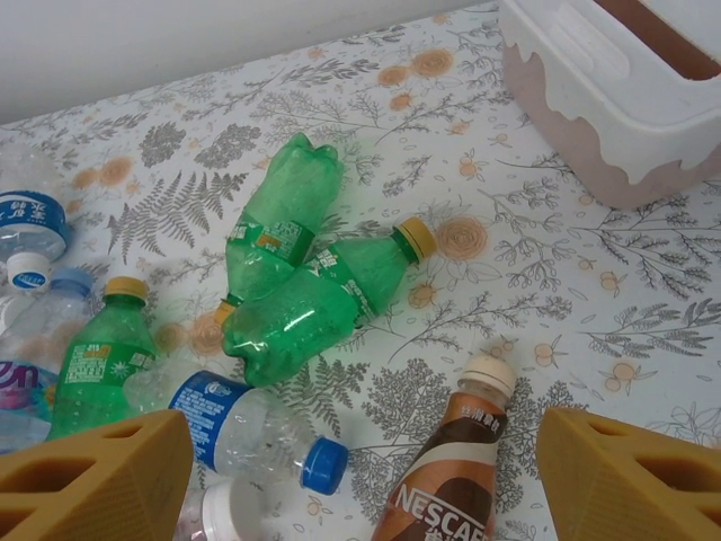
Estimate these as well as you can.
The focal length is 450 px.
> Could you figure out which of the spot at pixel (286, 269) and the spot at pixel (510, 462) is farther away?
The spot at pixel (286, 269) is the farther one.
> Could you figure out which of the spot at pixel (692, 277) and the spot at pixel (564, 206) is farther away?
The spot at pixel (564, 206) is the farther one.
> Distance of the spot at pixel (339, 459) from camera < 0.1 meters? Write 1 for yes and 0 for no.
0
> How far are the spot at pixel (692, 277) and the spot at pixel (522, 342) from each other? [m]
Looks like 0.118 meters.
